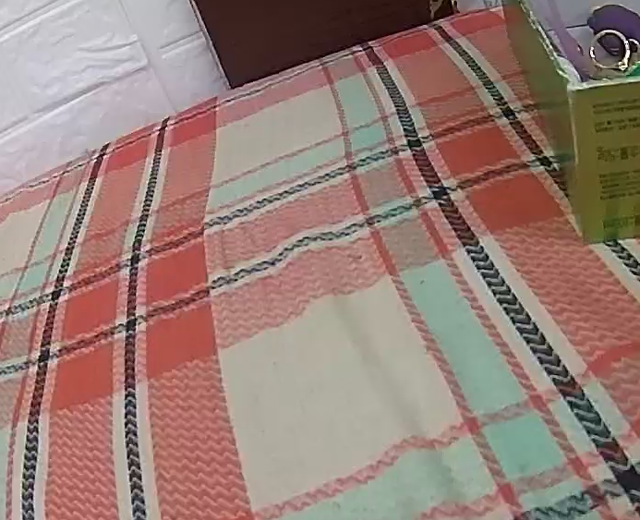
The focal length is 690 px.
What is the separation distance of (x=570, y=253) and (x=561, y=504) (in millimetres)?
106

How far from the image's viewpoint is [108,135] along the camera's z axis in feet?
1.680

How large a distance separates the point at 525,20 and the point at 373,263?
0.408 feet

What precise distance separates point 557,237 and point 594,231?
0.055ft

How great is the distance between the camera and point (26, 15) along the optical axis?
17.76 inches

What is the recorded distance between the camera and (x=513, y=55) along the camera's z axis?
380 mm

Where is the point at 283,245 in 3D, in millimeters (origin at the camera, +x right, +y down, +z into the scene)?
(-16, -7, 300)

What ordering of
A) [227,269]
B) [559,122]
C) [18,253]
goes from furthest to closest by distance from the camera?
[18,253], [227,269], [559,122]

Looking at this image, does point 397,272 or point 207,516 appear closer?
point 207,516

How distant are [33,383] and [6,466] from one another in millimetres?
47

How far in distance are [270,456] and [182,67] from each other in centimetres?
35.7

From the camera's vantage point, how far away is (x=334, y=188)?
32.6 centimetres

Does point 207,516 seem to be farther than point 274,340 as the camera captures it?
No

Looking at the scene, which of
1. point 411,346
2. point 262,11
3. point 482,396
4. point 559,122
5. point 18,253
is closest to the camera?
point 482,396

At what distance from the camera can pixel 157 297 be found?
30.9 cm

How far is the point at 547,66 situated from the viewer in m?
0.247

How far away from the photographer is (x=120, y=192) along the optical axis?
41.1 cm

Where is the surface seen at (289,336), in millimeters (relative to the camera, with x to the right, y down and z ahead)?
(-11, 28, 257)

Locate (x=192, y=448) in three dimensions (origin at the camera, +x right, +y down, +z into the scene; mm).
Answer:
(-46, 65, 233)

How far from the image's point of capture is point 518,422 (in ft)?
0.636

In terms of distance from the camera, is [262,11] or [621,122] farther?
[262,11]

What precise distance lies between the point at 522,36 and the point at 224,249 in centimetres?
17.4

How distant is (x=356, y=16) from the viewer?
0.476 meters
